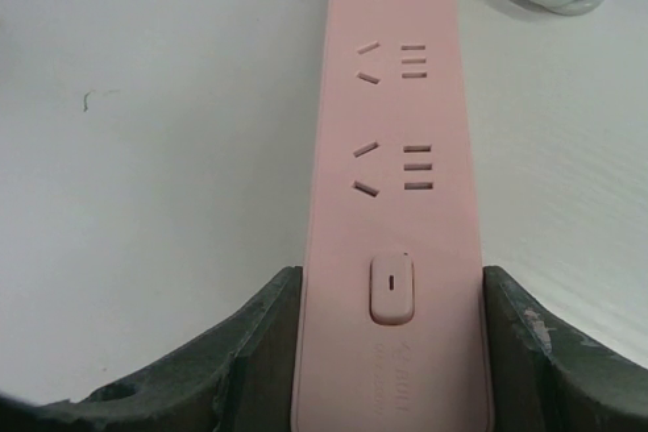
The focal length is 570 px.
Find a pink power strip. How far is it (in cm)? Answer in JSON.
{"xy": [391, 383], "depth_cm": 12.1}
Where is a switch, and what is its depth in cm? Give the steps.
Pixel: (391, 265)
Opposite edges: (391, 253), (391, 324)
Span in pixels = 324 − 253 = 71 px
True span ≈ 1.7 cm
Distance = focal length × true span / span in pixels = 570 × 1.7 / 71 = 13.6 cm
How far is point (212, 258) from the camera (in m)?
0.232
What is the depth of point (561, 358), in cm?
8.6
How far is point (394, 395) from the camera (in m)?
0.120
